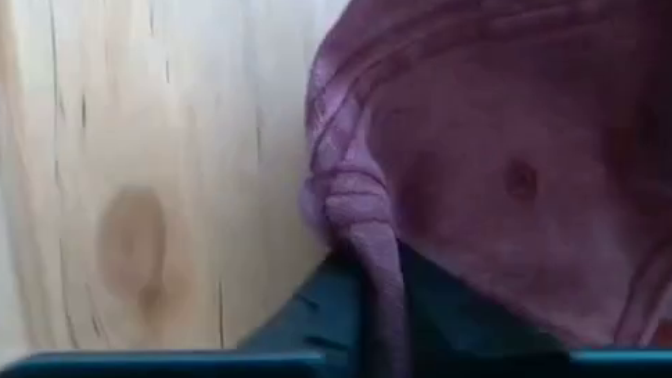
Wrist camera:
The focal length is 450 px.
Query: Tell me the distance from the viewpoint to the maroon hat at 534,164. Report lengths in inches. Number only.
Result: 4.6
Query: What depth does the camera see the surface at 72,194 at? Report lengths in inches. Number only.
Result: 4.6
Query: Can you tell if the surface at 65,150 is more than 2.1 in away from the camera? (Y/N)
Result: Y
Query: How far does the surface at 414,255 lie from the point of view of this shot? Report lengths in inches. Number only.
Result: 3.7
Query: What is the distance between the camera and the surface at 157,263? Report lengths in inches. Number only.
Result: 4.7
